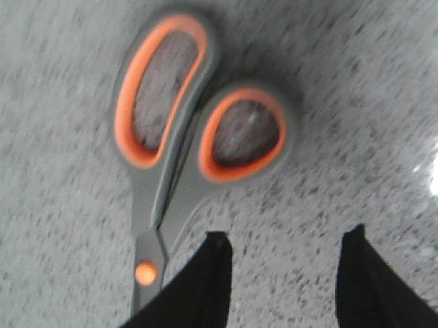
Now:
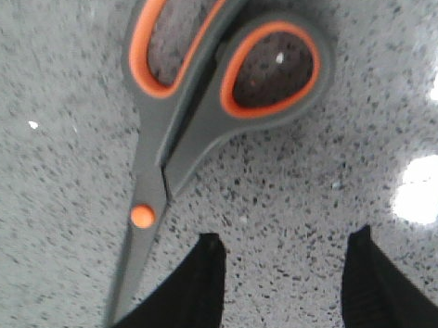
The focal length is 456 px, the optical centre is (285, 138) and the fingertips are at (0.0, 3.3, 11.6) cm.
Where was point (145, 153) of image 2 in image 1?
[140, 217]
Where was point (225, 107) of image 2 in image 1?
[205, 174]
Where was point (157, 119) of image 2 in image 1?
[146, 185]
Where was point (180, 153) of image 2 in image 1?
[171, 215]
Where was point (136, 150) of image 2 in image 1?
[133, 213]
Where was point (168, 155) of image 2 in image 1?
[161, 216]
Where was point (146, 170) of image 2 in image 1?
[142, 233]
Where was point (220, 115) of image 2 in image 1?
[201, 181]
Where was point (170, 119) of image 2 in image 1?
[157, 185]
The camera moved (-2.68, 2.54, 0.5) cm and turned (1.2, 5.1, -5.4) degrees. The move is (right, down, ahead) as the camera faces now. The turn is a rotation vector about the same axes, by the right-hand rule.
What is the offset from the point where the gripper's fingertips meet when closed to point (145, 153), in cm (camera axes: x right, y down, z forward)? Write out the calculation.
Same point in image 1: (140, 217)
Lens distortion: small
With the camera's turn undone = (140, 217) rotated by (-1.2, -5.1, 5.4) degrees = (86, 213)
Shift in y = 213 − 153 = 60 px
Pixels from centre = 213 − 138 = 75 px
Depth = (focal length × move down − pixels from centre × move ahead) ÷ shift = (456 × 2.54 − 75 × 0.5) ÷ 60 = (1158.24 − 37.5) ÷ 60 = 1120.74 ÷ 60 = 18.7 cm
Right of the camera = (x − centre x) × depth ÷ focal length = (145 − 285) × 18.7 ÷ 456 = -5.7 cm
Down from the camera = (y − centre y) × depth ÷ focal length = (153 − 138) × 18.7 ÷ 456 = 0.6 cm
Offset = (right, down, depth) − fingertips = (-5.7, 0.6, 18.7) − (0.0, 3.3, 11.6) = (-5.7, -2.7, 7.1) cm
Is that point where the fingertips would close? no
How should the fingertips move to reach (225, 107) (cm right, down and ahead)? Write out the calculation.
Same point in image 1: (205, 174)
Lens distortion: small
With the camera's turn undone = (205, 174) rotated by (-1.2, -5.1, 5.4) degrees = (159, 175)
Shift in y = 175 − 107 = 68 px
Pixels from centre = 175 − 138 = 37 px
Depth = (focal length × move down − pixels from centre × move ahead) ÷ shift = (456 × 2.54 − 37 × 0.5) ÷ 68 = (1158.24 − 18.5) ÷ 68 = 1139.74 ÷ 68 = 16.8 cm
Right of the camera = (x − centre x) × depth ÷ focal length = (225 − 285) × 16.8 ÷ 456 = -2.2 cm
Down from the camera = (y − centre y) × depth ÷ focal length = (107 − 138) × 16.8 ÷ 456 = -1.1 cm
Offset = (right, down, depth) − fingertips = (-2.2, -1.1, 16.8) − (0.0, 3.3, 11.6) = (-2.2, -4.4, 5.2) cm
Is that point where the fingertips would close? no
